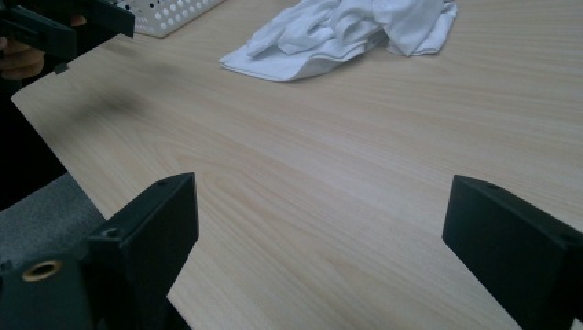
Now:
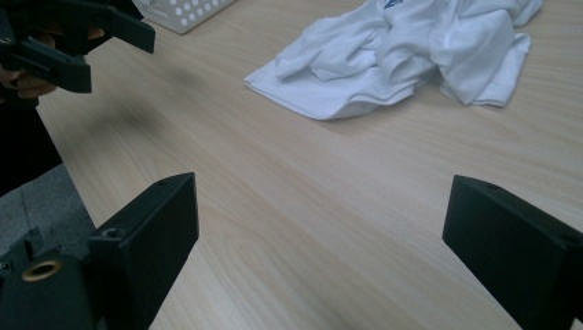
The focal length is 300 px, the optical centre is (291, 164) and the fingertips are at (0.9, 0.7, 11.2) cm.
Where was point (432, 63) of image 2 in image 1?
[377, 24]
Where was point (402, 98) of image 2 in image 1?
[354, 55]
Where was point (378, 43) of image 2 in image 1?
[332, 18]
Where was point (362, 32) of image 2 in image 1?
[319, 12]
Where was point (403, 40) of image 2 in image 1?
[351, 6]
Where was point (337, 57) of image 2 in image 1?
[299, 31]
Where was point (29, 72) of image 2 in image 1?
[18, 37]
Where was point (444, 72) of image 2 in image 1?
[387, 29]
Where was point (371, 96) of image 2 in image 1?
[329, 55]
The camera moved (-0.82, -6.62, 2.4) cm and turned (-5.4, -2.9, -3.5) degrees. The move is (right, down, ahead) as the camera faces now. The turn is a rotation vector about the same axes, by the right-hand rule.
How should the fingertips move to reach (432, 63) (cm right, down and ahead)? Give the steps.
Match in image 1: (377, 24)
Lens distortion: small
With the camera's turn undone = (377, 24) rotated by (5.4, 2.9, 3.5) degrees = (408, -8)
Parallax in y = -8 - 63 = -71 px
Pixels from centre = -8 - 164 = -172 px
Depth = (focal length · move down - pixels from centre · move ahead) / parallax = (300 · (-6.62) - (-172) · 2.4) / (-71) = (-1986 - (-412.8)) / (-71) = -1573.2 / (-71) = 22.2 cm
Right of the camera = (x - centre x) · depth / focal length = (432 - 291) · 22.2 / 300 = 10.4 cm
Down from the camera = (y - centre y) · depth / focal length = (63 - 164) · 22.2 / 300 = -7.5 cm
From the fingertips = (right, down, depth) - fingertips = (10.4, -7.5, 22.2) - (0.9, 0.7, 11.2) = (9.5, -8.2, 11.0) cm
Between the fingers? no
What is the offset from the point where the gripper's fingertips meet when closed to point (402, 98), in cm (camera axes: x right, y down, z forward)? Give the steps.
Match in image 1: (354, 55)
Lens distortion: small
With the camera's turn undone = (354, 55) rotated by (5.4, 2.9, 3.5) degrees = (381, 25)
Parallax in y = 25 - 98 = -73 px
Pixels from centre = 25 - 164 = -139 px
Depth = (focal length · move down - pixels from centre · move ahead) / parallax = (300 · (-6.62) - (-139) · 2.4) / (-73) = (-1986 - (-333.6)) / (-73) = -1652.4 / (-73) = 22.6 cm
Right of the camera = (x - centre x) · depth / focal length = (402 - 291) · 22.6 / 300 = 8.4 cm
Down from the camera = (y - centre y) · depth / focal length = (98 - 164) · 22.6 / 300 = -5.0 cm
From the fingertips = (right, down, depth) - fingertips = (8.4, -5.0, 22.6) - (0.9, 0.7, 11.2) = (7.5, -5.7, 11.4) cm
Between the fingers? no
